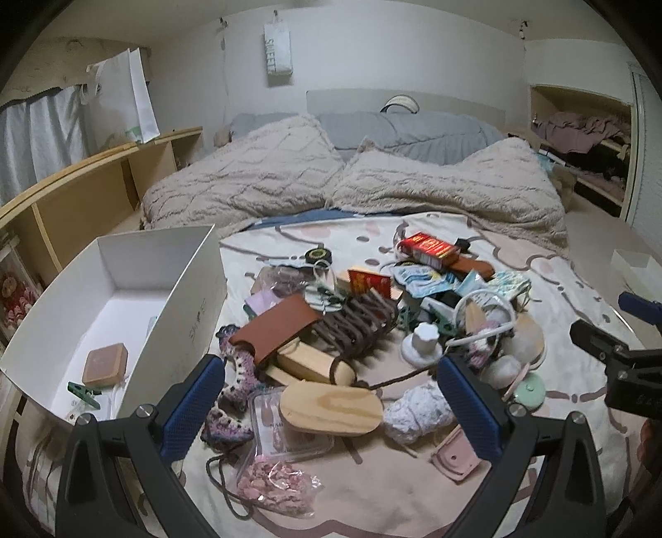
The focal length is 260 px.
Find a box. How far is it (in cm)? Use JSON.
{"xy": [125, 281], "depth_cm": 36.7}
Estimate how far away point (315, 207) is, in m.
0.70
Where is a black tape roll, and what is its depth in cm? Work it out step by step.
Location: (315, 255)
Edge pixels: (304, 256), (331, 256)
Size in pixels = 331 - 304 = 27 px
Real size ~ 4.8 cm
Distance from the camera = focal length * real size / size in pixels = 260 * 4.8 / 27 = 46.2 cm
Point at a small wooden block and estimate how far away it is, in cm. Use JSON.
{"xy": [315, 408], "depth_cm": 19.4}
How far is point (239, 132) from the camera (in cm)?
76.6
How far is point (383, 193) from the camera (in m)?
0.59
